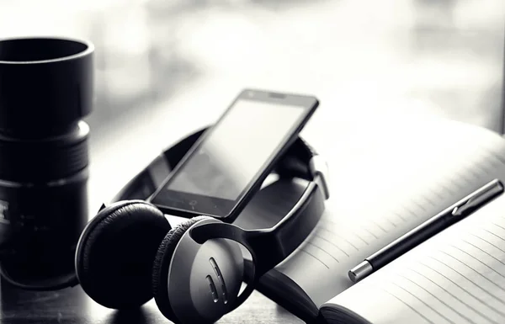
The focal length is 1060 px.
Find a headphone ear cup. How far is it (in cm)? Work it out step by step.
Pixel: (120, 253)
Edges: (102, 305), (139, 200)
Apparent size = √((139 − 102)² + (305 − 200)²) = 111 px
True size ≈ 7.3 cm
Distance from the camera = focal length × true size ÷ apparent size = 1060 × 7.3 ÷ 111 = 69.7 cm
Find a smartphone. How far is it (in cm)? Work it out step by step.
Pixel: (234, 155)
Edges: (168, 214), (310, 96)
Apparent size = √((310 − 168)² + (214 − 96)²) = 185 px
True size ≈ 14.2 cm
Distance from the camera = focal length × true size ÷ apparent size = 1060 × 14.2 ÷ 185 = 81.4 cm
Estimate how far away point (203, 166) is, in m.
0.820
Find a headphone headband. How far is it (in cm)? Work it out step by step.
Pixel: (174, 154)
Edges: (102, 206), (324, 162)
Apparent size = √((324 − 102)² + (206 − 162)²) = 226 px
True size ≈ 17.8 cm
Distance from the camera = focal length × true size ÷ apparent size = 1060 × 17.8 ÷ 226 = 83.5 cm
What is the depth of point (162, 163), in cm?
84.2
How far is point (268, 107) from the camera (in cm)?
86.1
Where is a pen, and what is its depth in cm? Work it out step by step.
Pixel: (427, 230)
Edges: (349, 277), (502, 184)
Apparent size = √((502 − 349)² + (277 − 184)²) = 179 px
True size ≈ 12.7 cm
Distance from the camera = focal length × true size ÷ apparent size = 1060 × 12.7 ÷ 179 = 75.2 cm
